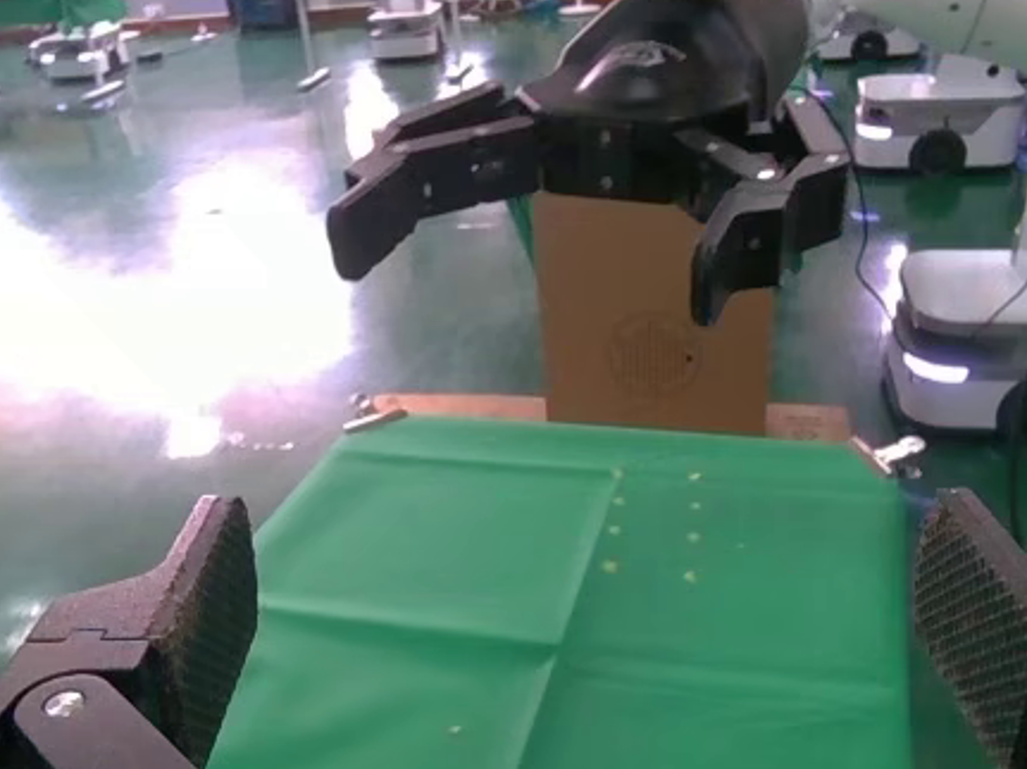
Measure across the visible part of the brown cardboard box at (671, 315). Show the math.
Actual span ≈ 35.5 cm
Endpoints: (541, 306), (772, 323)
Apparent span = sqrt((772 - 541)^2 + (323 - 306)^2) = 232 px
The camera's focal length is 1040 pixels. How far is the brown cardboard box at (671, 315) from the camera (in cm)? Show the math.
Depth = focal length * actual span / apparent span = 1040 * 35.5 / 232 = 159.1 cm
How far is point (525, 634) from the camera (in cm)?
81.8
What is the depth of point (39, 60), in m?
5.141
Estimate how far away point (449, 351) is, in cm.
265.2
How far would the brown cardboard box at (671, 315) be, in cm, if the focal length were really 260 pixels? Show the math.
Depth = focal length * actual span / apparent span = 260 * 35.5 / 232 = 39.8 cm
